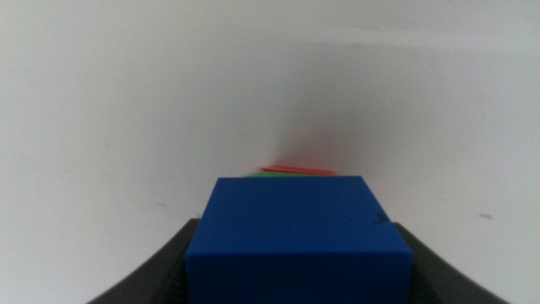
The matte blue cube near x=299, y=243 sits 0.6 centimetres from the gripper's fingertips.
